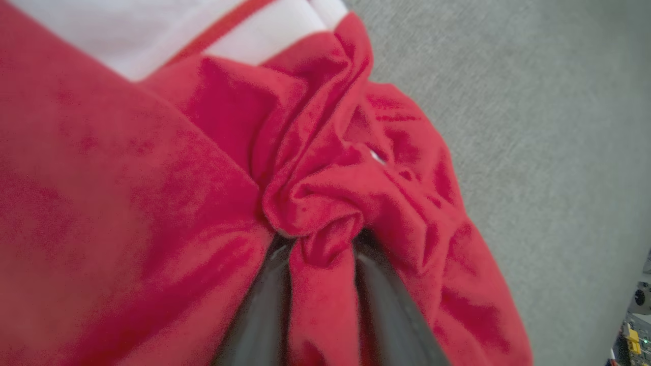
viewer distance to the spot at (528,117) = 143 mm.
the spot at (576,16) minus the spot at (577,227) depth = 21 mm.
3D distance between the spot at (467,84) and the spot at (576,16) = 117 mm.
depth to the spot at (584,258) = 141 mm.
spatial distance the spot at (588,354) to the spot at (451,69) = 189 mm.
the spot at (451,69) observed depth = 139 mm.
the spot at (588,354) distance from lens = 137 mm.
